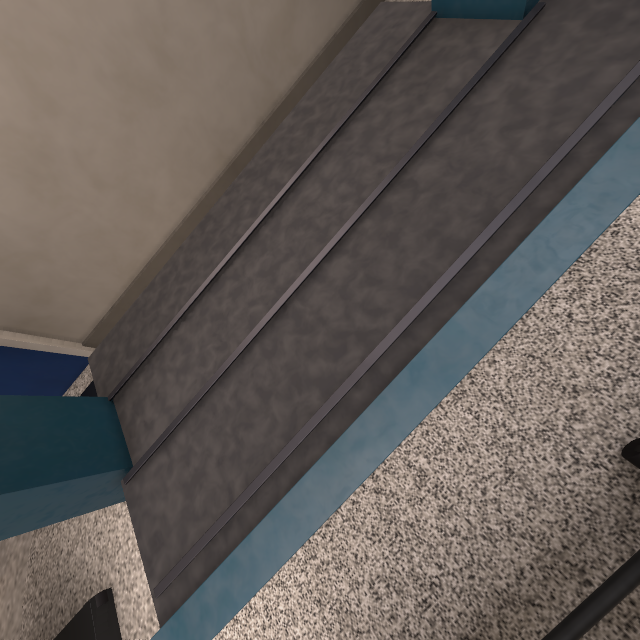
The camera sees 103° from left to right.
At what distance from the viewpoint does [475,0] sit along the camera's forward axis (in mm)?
641

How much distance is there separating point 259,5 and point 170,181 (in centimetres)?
136.4

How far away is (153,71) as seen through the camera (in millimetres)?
1644

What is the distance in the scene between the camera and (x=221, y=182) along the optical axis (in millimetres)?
2279

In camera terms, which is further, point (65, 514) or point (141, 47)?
point (141, 47)

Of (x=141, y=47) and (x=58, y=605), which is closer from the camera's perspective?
(x=141, y=47)

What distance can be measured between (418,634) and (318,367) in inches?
50.01

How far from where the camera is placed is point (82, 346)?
237.6 cm

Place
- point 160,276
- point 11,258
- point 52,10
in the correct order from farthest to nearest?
point 11,258 > point 52,10 > point 160,276

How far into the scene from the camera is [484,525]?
100.9 centimetres

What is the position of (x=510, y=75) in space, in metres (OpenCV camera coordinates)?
(0.437, -0.561, 0.581)

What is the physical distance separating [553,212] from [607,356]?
0.98m

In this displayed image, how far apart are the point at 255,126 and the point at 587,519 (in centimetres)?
313.0

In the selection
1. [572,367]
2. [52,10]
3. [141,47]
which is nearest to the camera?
[572,367]

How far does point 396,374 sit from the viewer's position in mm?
497

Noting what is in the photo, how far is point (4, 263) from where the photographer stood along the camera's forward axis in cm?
174.6

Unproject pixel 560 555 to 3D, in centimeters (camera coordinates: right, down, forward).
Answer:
(86.0, 84.2, 90.6)

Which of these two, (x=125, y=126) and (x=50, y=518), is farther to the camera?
(x=125, y=126)

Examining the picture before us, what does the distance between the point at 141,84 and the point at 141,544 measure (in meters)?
2.43

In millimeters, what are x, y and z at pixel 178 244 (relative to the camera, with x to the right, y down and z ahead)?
(-1324, -706, 2370)

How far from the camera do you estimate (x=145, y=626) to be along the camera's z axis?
146.7cm

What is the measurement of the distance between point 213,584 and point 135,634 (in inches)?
73.24

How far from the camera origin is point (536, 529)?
94.8 centimetres
